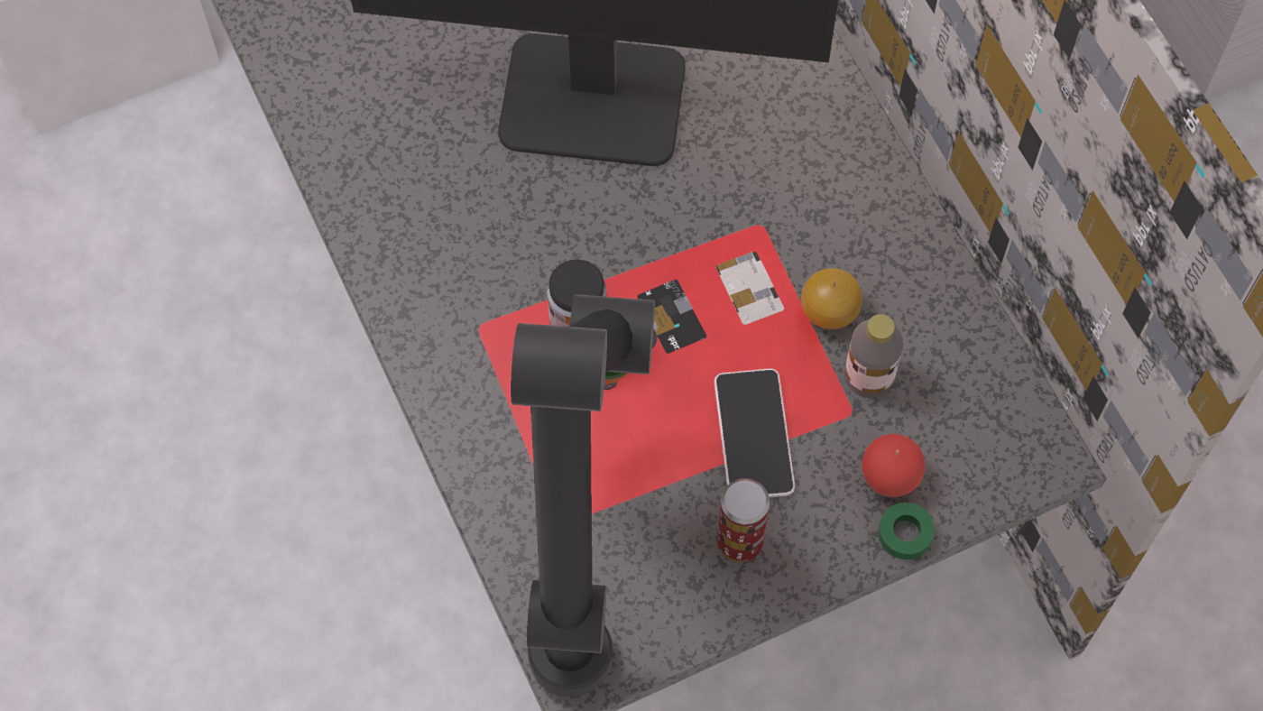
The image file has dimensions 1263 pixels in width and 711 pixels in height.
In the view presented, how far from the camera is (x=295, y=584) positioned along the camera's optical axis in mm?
3386

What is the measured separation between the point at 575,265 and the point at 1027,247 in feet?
2.191

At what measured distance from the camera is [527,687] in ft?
10.879

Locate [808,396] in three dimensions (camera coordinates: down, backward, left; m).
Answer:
(0.048, -2.558, -0.208)

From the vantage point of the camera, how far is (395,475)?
11.355ft

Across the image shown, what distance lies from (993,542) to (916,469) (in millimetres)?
998

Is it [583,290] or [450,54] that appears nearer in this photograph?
[583,290]

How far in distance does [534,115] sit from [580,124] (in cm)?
5.9

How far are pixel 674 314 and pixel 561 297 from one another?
195mm

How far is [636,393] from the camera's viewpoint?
2.560 metres

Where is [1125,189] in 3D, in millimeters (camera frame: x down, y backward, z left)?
(-188, -2462, -559)

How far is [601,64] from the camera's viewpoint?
104.63 inches

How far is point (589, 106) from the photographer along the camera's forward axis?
8.900 feet

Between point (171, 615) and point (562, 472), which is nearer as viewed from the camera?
point (562, 472)

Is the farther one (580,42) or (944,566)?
(944,566)

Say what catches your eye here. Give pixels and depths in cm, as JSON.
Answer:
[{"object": "card", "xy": [750, 288], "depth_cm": 261.6}]

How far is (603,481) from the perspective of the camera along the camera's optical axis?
251.4 centimetres

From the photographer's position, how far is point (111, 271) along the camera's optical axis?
3.614 meters
